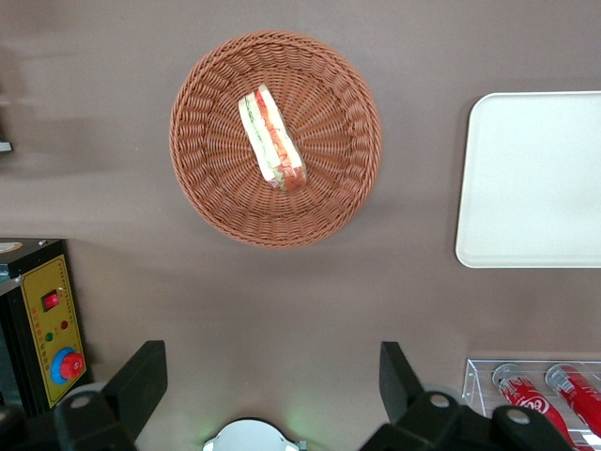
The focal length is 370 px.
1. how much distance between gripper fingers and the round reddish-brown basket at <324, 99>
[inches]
It's 17.0 inches.
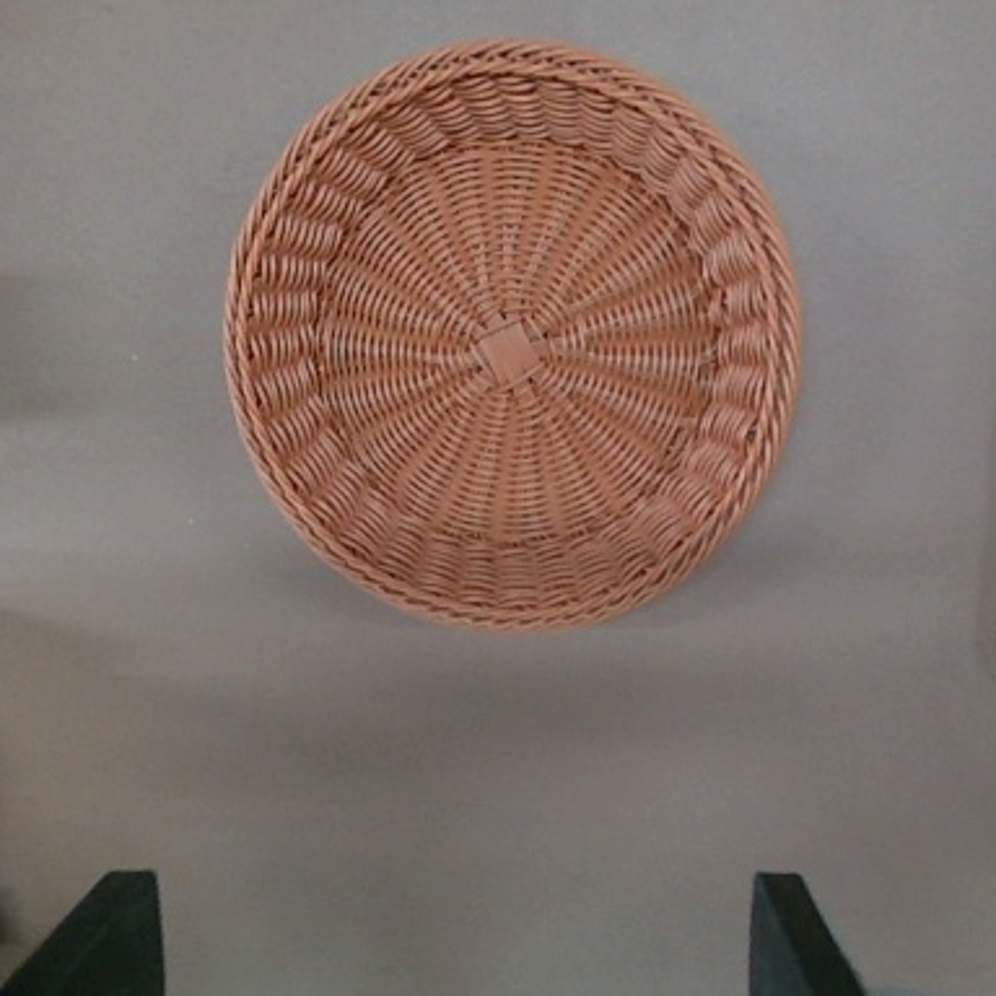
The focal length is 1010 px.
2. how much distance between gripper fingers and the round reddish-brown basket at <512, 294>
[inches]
It's 16.9 inches.
